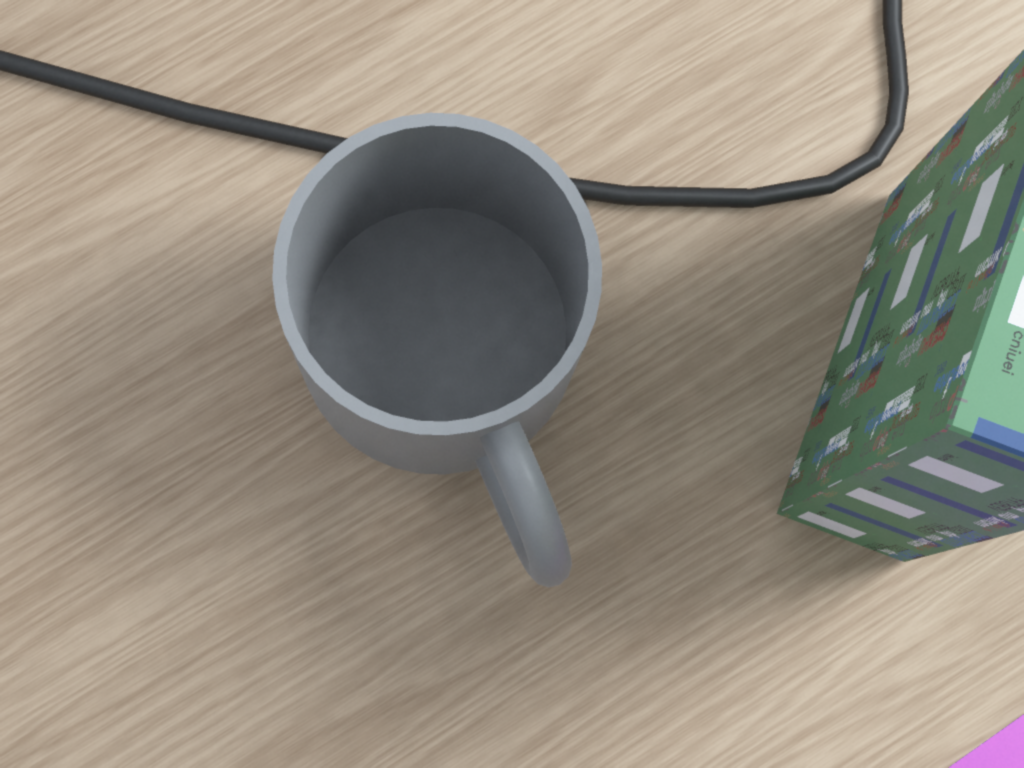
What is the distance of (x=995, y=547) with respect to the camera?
0.505m

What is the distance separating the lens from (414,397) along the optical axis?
0.501 metres

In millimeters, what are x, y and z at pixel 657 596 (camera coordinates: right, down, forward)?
(38, 55, 499)

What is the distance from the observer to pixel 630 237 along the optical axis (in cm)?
51.4

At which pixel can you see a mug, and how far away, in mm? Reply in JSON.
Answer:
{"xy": [444, 306], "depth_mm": 505}

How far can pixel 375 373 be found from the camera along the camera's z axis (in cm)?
50.1

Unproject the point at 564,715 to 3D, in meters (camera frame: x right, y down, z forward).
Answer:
(0.013, 0.085, 0.494)

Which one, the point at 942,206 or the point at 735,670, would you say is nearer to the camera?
the point at 942,206

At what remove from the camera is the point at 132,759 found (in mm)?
488

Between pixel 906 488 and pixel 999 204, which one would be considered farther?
pixel 906 488

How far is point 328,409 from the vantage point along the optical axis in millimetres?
460

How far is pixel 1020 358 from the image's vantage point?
1.106ft

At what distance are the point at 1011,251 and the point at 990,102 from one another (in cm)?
8.4

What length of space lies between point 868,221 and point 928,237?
0.293ft

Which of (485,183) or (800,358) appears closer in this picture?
(485,183)

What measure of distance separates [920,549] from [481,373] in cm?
12.0

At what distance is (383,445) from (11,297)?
0.116m

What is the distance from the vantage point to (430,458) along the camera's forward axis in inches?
18.41
